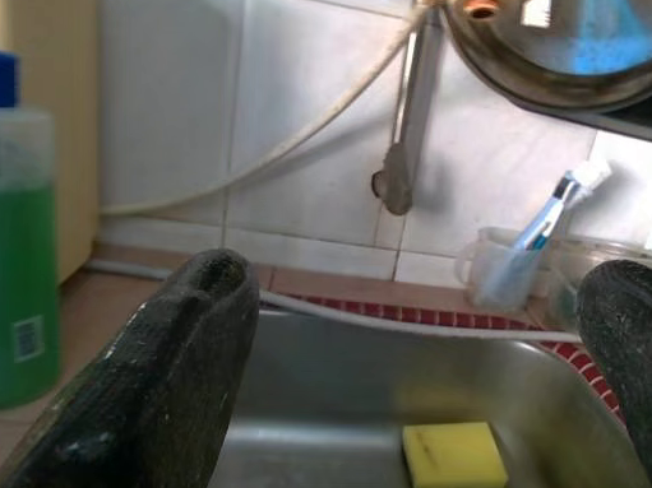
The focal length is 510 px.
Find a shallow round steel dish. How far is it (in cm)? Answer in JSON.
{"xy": [643, 4], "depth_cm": 42.1}
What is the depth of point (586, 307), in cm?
9.9
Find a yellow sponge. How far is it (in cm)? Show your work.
Pixel: (453, 456)
Endpoints: (406, 458), (499, 457)
Size in the image = sqrt((499 - 406)^2 + (458 - 457)^2) = 93 px
True size: about 9.5 cm
Depth = focal length * true size / size in the image = 510 * 9.5 / 93 = 52.1 cm
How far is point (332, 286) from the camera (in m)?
0.532
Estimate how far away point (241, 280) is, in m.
0.090
